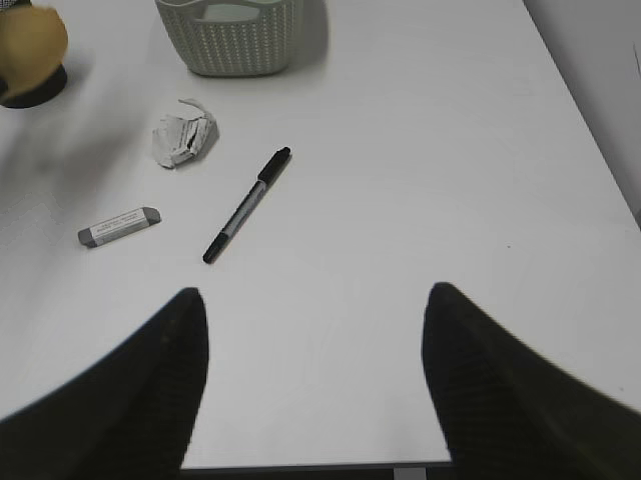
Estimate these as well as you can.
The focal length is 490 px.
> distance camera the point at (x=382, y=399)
12.9 in
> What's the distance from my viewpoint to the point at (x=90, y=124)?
19.7 in
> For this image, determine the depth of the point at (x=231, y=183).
17.6 in
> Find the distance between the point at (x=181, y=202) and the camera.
17.1 in
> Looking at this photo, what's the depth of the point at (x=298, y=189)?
17.3 in
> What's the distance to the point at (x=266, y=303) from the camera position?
14.6 in
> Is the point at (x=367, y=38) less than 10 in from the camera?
Nope
